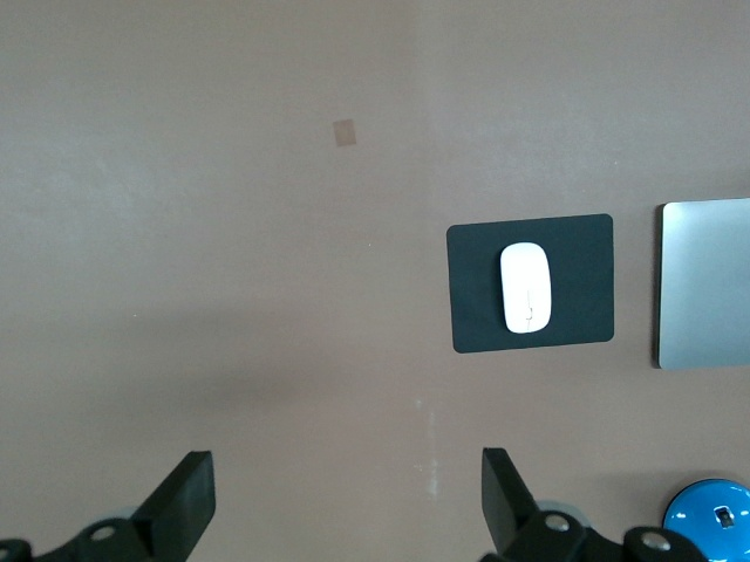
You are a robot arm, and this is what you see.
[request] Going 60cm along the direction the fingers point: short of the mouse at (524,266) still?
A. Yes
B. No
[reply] B
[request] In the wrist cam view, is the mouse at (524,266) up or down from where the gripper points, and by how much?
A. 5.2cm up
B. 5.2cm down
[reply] A
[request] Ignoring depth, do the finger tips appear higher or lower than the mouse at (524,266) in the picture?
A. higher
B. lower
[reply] B
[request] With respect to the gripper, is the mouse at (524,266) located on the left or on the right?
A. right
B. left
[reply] A
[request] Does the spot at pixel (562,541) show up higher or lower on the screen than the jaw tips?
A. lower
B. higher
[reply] A
